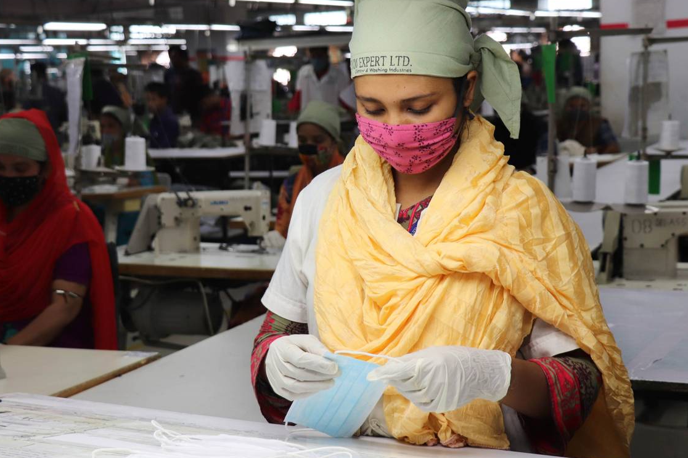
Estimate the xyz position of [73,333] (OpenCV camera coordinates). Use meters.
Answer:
(-1.01, 0.39, 2.97)

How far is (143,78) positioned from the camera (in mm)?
9328

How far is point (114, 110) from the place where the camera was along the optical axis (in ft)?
20.4

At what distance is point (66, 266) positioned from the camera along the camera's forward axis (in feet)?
9.71

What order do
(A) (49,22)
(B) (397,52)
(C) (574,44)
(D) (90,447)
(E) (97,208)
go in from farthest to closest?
(A) (49,22) → (C) (574,44) → (E) (97,208) → (B) (397,52) → (D) (90,447)

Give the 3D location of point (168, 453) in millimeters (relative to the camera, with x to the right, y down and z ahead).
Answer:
(-250, 321, 1130)

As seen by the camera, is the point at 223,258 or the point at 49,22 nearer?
the point at 223,258

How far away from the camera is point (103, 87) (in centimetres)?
724

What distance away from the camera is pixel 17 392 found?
1858mm

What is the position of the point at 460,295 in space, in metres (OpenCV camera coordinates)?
(0.19, 0.11, 1.32)

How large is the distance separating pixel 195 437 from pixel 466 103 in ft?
2.55

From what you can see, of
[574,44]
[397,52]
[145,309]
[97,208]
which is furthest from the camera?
[574,44]

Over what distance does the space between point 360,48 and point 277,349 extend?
563 millimetres

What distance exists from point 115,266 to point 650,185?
99.4 inches

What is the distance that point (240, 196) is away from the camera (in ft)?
12.8

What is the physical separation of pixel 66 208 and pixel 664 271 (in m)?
2.34

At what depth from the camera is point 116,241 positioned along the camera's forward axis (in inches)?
215

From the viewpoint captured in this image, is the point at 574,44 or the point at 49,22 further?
the point at 49,22

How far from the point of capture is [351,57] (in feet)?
4.83

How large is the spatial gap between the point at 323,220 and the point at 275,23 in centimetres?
364

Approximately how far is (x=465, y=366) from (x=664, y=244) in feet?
7.27

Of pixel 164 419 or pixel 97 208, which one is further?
pixel 97 208

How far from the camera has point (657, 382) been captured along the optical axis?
189cm
